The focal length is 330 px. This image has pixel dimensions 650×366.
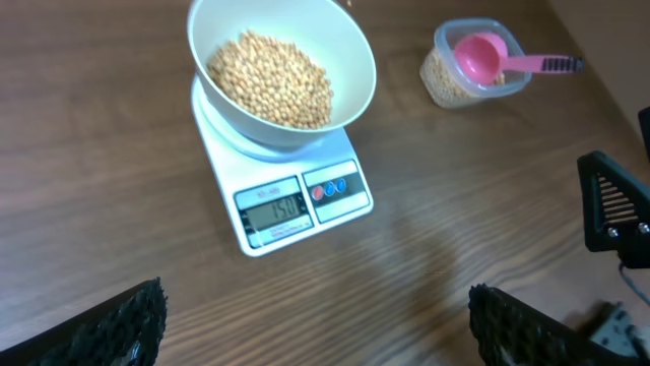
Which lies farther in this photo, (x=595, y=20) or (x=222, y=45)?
(x=595, y=20)

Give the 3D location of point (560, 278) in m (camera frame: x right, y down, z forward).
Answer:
(0.328, 0.133, 0.458)

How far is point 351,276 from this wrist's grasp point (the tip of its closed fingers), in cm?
25.6

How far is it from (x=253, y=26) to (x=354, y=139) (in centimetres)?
16.9

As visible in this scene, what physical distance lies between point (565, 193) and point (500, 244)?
0.196 metres

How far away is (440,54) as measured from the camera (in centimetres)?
42.9

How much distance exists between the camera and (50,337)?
6.1cm

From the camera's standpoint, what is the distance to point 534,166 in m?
0.527

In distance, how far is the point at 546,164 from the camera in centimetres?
54.2

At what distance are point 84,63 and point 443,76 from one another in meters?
0.418

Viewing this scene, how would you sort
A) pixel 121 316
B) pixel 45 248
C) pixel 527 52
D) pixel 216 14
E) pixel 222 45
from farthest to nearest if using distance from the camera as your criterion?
pixel 527 52
pixel 222 45
pixel 216 14
pixel 45 248
pixel 121 316

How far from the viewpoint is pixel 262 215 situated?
1.017 ft

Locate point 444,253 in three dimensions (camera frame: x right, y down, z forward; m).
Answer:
(0.142, 0.085, 0.397)

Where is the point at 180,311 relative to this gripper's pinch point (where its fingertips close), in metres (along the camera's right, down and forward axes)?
(-0.121, 0.073, 0.178)

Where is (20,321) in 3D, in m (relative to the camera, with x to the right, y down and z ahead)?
(-0.219, 0.099, 0.234)

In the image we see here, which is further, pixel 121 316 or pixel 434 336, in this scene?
pixel 434 336

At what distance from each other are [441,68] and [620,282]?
434mm

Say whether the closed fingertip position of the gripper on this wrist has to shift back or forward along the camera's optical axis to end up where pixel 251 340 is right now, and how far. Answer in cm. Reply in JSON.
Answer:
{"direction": "forward", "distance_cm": 19.0}

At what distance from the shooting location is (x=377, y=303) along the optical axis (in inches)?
13.45

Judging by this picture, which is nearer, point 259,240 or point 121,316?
point 121,316

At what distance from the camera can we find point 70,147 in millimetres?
285

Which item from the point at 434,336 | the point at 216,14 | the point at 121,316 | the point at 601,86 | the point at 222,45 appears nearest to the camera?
the point at 121,316

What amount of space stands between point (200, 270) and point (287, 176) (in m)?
0.118

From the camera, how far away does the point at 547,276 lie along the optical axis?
17.76 inches

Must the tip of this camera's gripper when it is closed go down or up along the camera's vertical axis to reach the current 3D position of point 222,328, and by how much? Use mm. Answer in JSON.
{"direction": "down", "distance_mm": 90}

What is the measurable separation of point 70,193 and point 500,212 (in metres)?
0.494

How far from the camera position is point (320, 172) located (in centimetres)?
34.6
